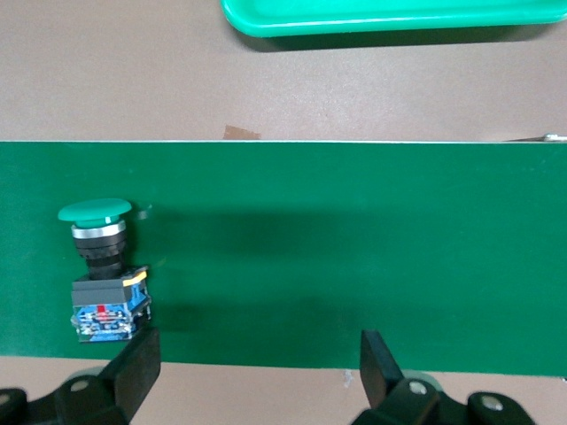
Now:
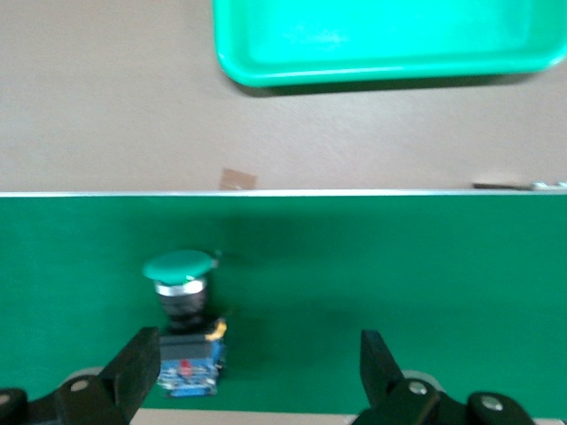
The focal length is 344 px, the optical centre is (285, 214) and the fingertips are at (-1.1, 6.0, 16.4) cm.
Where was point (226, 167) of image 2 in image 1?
[229, 124]
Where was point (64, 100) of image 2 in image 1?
[62, 52]
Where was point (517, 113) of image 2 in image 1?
[529, 71]
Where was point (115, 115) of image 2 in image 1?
[114, 68]
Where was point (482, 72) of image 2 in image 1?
[495, 22]
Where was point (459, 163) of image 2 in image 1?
[467, 122]
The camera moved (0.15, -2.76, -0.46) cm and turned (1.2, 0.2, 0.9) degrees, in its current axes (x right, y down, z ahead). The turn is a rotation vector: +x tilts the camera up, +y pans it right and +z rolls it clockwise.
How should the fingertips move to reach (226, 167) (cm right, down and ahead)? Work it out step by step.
In image 1: (229, 124)
Lens distortion: small
Corrected for the turn = (229, 124) rotated by (-1.2, -0.2, -0.9) degrees = (227, 133)
Shift in y = 133 − 167 = -34 px
Pixels from centre = 133 − 214 = -81 px
Depth = (focal length × move down − pixels from centre × move ahead) / shift = (344 × (-2.76) − (-81) × (-0.46)) / (-34) = (-949.44 − 37.26) / (-34) = -986.7 / (-34) = 29.0 cm
Right of the camera = (x − centre x) × depth / focal length = (226 − 285) × 29.0 / 344 = -5.0 cm
Down from the camera = (y − centre y) × depth / focal length = (167 − 214) × 29.0 / 344 = -4.0 cm
From the fingertips = (right, down, depth) − fingertips = (-5.0, -4.0, 29.0) − (-1.1, 6.0, 16.4) = (-3.9, -10.0, 12.6) cm
Would the fingertips close on that exact spot? no
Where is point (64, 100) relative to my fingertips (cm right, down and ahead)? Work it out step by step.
In image 1: (62, 52)
Lens distortion: small
Corrected for the turn = (62, 52) rotated by (-1.2, -0.2, -0.9) degrees = (60, 64)
Shift in y = 64 − 100 = -36 px
Pixels from centre = 64 − 214 = -150 px
Depth = (focal length × move down − pixels from centre × move ahead) / shift = (344 × (-2.76) − (-150) × (-0.46)) / (-36) = (-949.44 − 69) / (-36) = -1018.44 / (-36) = 28.3 cm
Right of the camera ≈ -18.5 cm
Down from the camera ≈ -9.5 cm
From the fingertips = (right, down, depth) − fingertips = (-18.5, -9.5, 28.3) − (-1.1, 6.0, 16.4) = (-17.4, -15.5, 11.9) cm
Would the fingertips close on that exact spot? no
